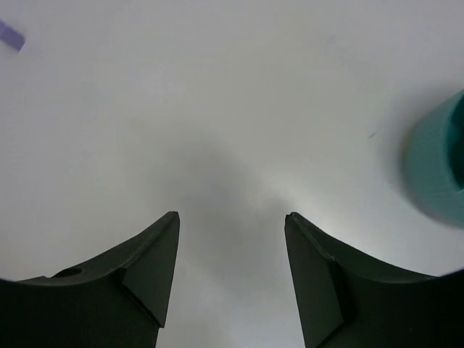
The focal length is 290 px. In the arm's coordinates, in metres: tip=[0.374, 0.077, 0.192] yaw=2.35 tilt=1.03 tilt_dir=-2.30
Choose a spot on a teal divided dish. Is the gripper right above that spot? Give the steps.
Teal divided dish: pixel (433, 159)
Spot straight below the gripper: (252, 222)
Gap right in the image ≈ 0.167 m
Gap up in the image ≈ 0.053 m
Image right, in the arm's axes = (cos(yaw), sin(yaw)) = (cos(2.35), sin(2.35)) = (-0.703, 0.711)
Image up, in the arm's axes = (-sin(yaw), cos(yaw)) = (-0.711, -0.703)
Move = gap right × image right + gap up × image up = 0.167 × (-0.703, 0.711) + 0.053 × (-0.711, -0.703) = (-0.155, 0.081) m
Target = tip + move = (0.374, 0.077) + (-0.155, 0.081) = (0.219, 0.158) m
Distance to move = √((-0.155)² + 0.081²) = 0.175 m
Lined up (within 0.02 m)? 0.175 ≥ 0.02, so no
